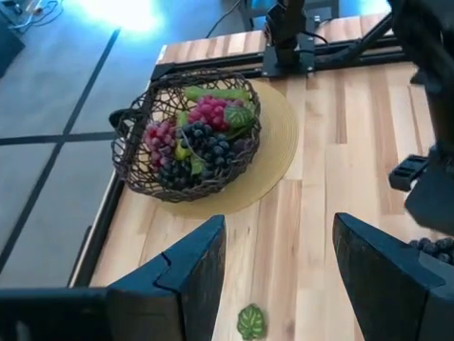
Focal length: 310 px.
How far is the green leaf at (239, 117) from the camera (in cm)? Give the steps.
Real size ≈ 5.6 cm
Edges: (225, 117), (253, 117)
Size in the image = 253 - 225 = 28 px
Distance from the camera = focal length × real size / size in the image = 310 × 5.6 / 28 = 62.0 cm
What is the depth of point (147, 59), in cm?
245.2
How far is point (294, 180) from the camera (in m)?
0.60
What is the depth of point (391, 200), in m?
0.54
